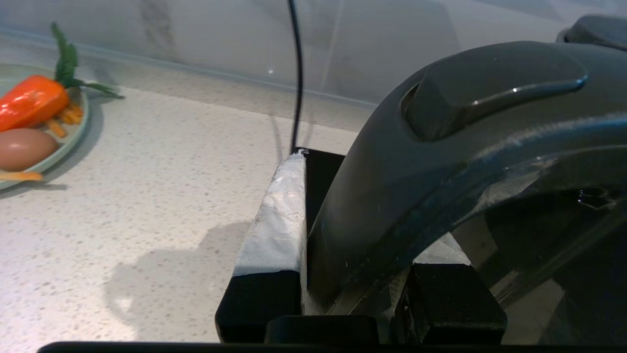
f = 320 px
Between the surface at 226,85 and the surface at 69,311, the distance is 30.8 centimetres.
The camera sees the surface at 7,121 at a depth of 32.8 centimetres.
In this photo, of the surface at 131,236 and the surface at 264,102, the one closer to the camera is the surface at 131,236.
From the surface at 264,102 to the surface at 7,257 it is 32.1 centimetres.
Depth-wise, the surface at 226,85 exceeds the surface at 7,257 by 15.3 centimetres.
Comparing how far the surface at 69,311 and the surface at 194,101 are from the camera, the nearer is the surface at 69,311.
